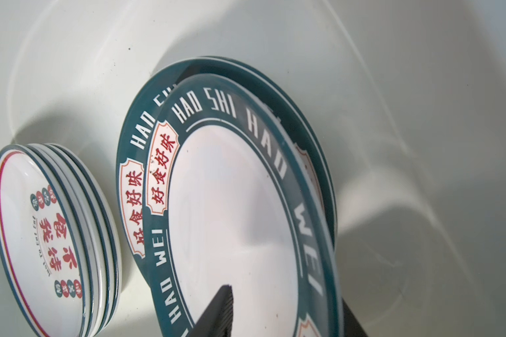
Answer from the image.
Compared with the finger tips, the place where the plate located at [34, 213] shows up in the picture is higher.
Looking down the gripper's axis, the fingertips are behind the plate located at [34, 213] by 15.1 cm.
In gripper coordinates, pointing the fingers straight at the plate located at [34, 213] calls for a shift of 28.1 cm left and 7.2 cm down.
